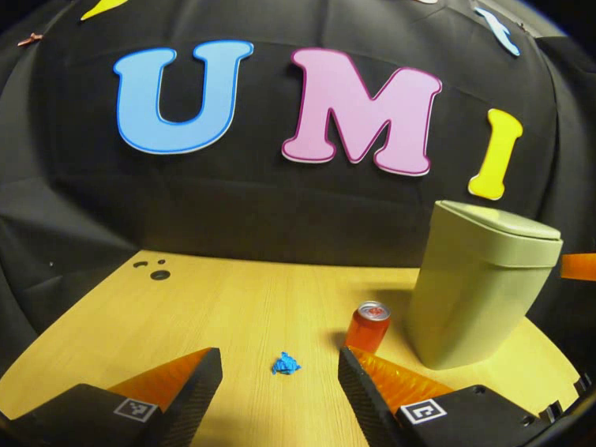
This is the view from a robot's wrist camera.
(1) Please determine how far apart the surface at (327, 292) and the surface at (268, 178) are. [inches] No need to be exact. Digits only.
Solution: 13
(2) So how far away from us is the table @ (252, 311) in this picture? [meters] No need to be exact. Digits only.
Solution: 0.50
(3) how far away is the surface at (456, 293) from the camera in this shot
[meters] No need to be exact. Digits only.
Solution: 0.32
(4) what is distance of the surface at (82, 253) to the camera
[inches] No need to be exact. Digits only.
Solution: 22
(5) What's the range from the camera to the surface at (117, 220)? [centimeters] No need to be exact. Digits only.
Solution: 60
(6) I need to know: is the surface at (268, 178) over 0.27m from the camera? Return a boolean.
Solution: true
